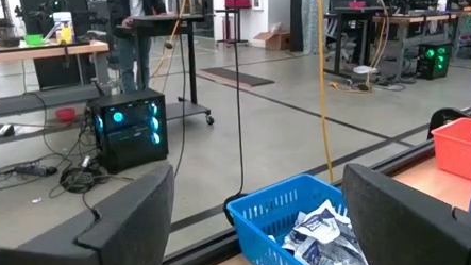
Going by the picture, should the computer tower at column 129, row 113 be shifted right or left to make it more off-centre?
A: left
B: right

A

If the two vertical halves of the frame changed places, would the computer tower be found to the right of the centre line?
A: yes
B: no

A

